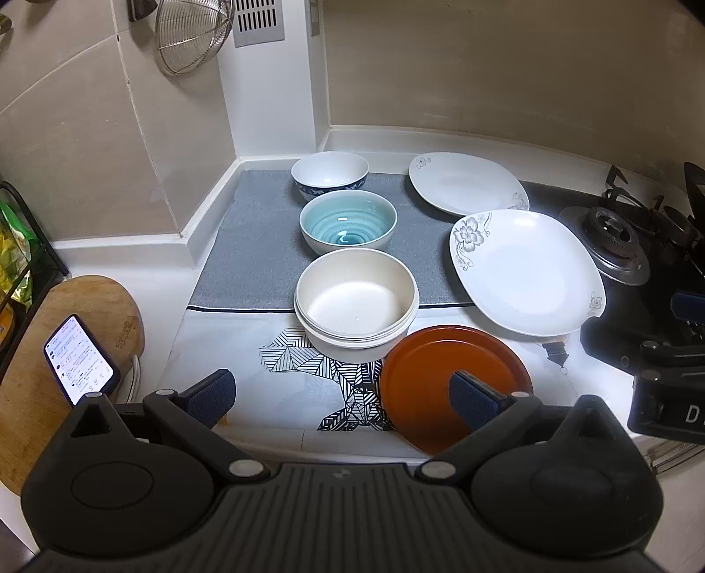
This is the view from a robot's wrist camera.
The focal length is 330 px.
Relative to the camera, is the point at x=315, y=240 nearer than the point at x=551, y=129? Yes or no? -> yes
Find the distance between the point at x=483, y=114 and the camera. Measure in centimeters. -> about 56.5 centimeters
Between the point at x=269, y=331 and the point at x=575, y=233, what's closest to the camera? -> the point at x=269, y=331
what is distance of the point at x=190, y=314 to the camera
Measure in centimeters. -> about 36.7 centimeters
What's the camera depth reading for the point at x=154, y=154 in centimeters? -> about 31.1 centimeters
